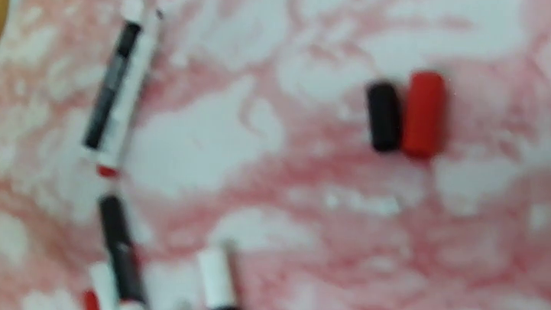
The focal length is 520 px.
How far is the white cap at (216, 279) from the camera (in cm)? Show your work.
True size: about 3.2 cm
Edges: (210, 248), (222, 308)
Size in pixels = sqrt((222 - 210)^2 + (308 - 248)^2) = 61 px
Distance = focal length * true size / size in pixels = 520 * 3.2 / 61 = 27.3 cm
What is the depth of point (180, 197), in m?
0.307
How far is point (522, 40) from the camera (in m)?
0.201
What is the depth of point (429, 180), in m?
0.215
